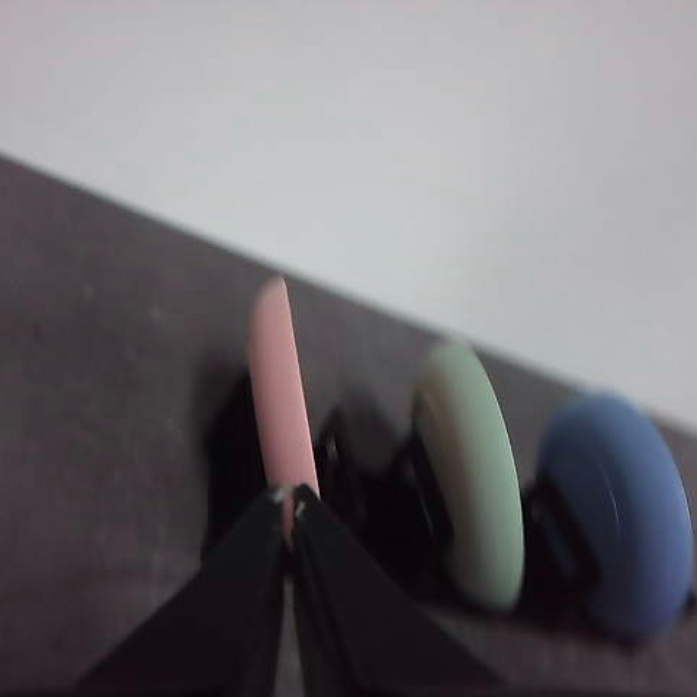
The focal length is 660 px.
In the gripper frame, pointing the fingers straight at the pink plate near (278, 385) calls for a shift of 0.3 in to the left and 2.9 in down.
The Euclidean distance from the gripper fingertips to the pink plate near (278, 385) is 9.3 in.
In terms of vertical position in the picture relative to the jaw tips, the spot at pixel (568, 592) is further down.
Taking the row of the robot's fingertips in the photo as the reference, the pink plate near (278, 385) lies above it.
